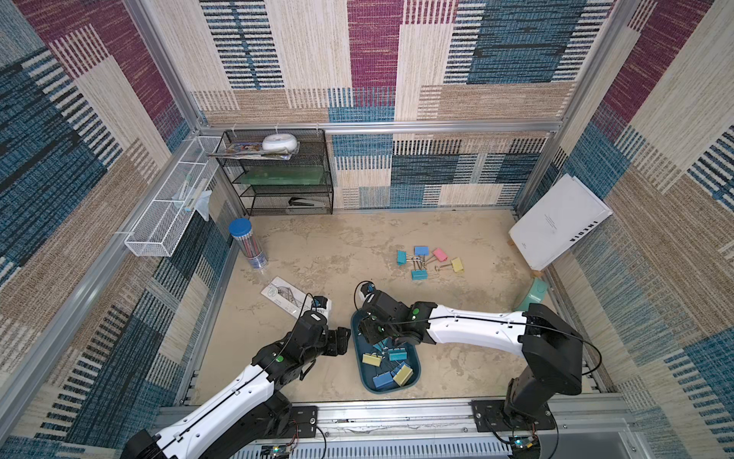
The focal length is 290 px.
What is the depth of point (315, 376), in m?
0.823
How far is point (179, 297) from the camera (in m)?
0.860
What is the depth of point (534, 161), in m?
1.096
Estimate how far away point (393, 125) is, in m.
0.978
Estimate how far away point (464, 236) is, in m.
1.143
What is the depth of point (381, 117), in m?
0.951
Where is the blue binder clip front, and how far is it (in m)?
(382, 380), 0.803 m
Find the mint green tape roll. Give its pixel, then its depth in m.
(539, 287), 0.849 m
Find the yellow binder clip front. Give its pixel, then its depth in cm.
(401, 377), 78.9 cm
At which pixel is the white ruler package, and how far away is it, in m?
(291, 298), 0.975 m
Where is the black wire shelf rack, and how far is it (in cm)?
(278, 171), 108.6 cm
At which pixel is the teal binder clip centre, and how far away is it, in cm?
(415, 275), 101.9 cm
